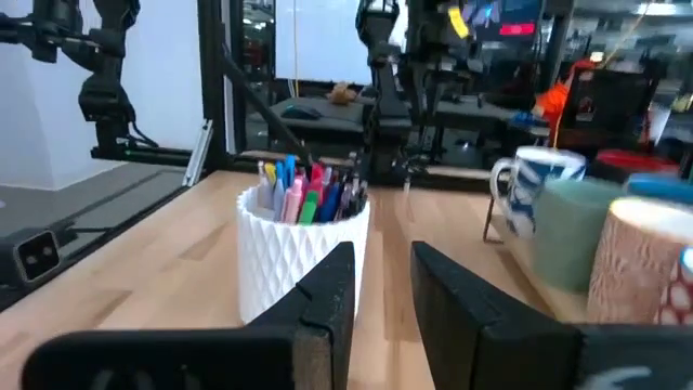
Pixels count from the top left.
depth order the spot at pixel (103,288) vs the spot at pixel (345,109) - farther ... The spot at pixel (345,109).
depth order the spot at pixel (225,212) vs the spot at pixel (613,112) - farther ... The spot at pixel (613,112).
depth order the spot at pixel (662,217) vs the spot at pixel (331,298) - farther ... The spot at pixel (662,217).
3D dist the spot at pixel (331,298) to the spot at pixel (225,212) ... 0.539 meters.
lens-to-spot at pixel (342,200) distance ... 0.307 meters.
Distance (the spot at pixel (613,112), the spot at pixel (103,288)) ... 2.620 meters.
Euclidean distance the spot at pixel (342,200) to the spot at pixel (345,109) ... 1.037 meters.
